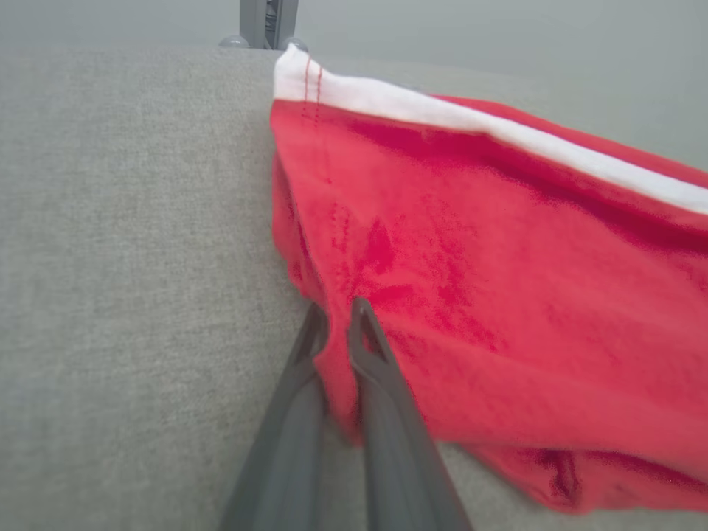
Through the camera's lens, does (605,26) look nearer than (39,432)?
No

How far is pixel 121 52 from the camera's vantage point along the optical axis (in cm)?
16.8

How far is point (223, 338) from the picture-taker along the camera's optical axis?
0.321 ft

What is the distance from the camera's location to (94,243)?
0.341 ft

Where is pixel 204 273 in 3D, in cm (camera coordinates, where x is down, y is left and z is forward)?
(0.2, 4.5, 10.8)

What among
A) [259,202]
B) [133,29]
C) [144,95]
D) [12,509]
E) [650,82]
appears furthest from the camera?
[650,82]

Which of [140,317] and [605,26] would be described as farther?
[605,26]

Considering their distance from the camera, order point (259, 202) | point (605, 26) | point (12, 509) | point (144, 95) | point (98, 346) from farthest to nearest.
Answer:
point (605, 26)
point (144, 95)
point (259, 202)
point (98, 346)
point (12, 509)

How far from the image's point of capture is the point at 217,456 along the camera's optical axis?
8.1 centimetres

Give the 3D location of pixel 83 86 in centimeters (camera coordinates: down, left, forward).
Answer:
(-7.5, 11.3, 14.6)

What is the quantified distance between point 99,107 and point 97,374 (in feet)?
0.37

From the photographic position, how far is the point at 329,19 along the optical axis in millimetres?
478

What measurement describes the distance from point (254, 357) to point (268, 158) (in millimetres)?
85

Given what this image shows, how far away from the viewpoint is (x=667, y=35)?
2.114 feet

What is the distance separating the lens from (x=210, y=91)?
0.542 feet

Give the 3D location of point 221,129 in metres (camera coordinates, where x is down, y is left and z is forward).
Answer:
(-0.057, 0.055, 0.151)

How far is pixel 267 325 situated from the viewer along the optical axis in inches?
4.07

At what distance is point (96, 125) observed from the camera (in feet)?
0.44

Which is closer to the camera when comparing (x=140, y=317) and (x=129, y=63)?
(x=140, y=317)

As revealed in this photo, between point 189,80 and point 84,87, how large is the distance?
0.04m

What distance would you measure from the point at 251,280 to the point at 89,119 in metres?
0.10

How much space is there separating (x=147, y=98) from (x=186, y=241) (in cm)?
8.2

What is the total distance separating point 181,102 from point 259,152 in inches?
1.75
